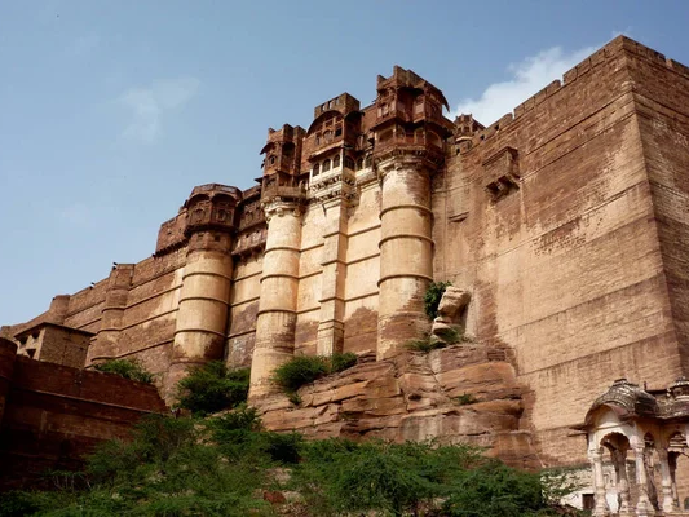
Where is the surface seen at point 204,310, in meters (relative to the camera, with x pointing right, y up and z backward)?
(-4.67, -1.75, -26.39)

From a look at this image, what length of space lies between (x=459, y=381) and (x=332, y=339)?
5445 mm

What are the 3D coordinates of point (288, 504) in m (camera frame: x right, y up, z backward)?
(-0.92, -4.05, -12.99)

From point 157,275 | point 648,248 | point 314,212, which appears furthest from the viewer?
point 157,275

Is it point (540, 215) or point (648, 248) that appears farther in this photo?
point (540, 215)

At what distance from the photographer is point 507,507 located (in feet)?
35.3

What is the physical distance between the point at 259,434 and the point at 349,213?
8.40 meters

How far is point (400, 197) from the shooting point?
67.3 ft

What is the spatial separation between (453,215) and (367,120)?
5.31m

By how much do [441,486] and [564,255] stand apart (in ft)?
21.5

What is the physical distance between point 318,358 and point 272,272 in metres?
4.27

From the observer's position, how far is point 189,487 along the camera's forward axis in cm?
1322

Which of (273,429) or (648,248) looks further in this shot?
(273,429)

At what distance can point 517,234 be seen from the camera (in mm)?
17795

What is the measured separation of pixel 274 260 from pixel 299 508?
39.1 feet

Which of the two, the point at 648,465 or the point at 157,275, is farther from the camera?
the point at 157,275

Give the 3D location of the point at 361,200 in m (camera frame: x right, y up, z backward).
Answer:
(0.49, 1.68, -23.10)

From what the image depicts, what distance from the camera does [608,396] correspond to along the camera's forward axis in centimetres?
979

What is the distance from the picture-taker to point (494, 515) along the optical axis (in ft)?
34.9

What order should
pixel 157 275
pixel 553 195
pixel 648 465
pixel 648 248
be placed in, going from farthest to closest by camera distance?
pixel 157 275 > pixel 553 195 > pixel 648 248 > pixel 648 465

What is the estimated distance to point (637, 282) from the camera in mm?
14203

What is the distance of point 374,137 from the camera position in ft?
73.4

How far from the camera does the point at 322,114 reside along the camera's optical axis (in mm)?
24808
